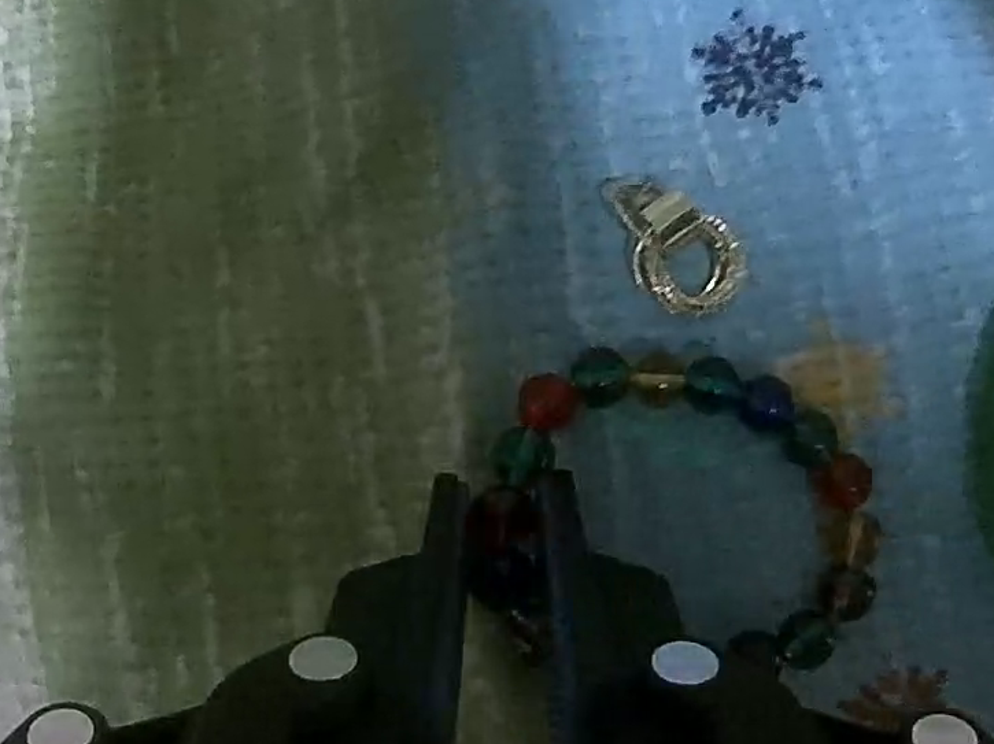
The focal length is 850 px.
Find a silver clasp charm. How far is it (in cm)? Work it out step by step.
Pixel: (677, 248)
Edge pixels: (659, 183), (707, 314)
Apparent span = √((707 - 659)² + (314 - 183)²) = 140 px
Actual span ≈ 2.3 cm
Distance = focal length × actual span / apparent span = 850 × 2.3 / 140 = 14.0 cm
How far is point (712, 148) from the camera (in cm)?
14.0
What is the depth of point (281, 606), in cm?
12.3
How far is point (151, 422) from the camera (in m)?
0.131
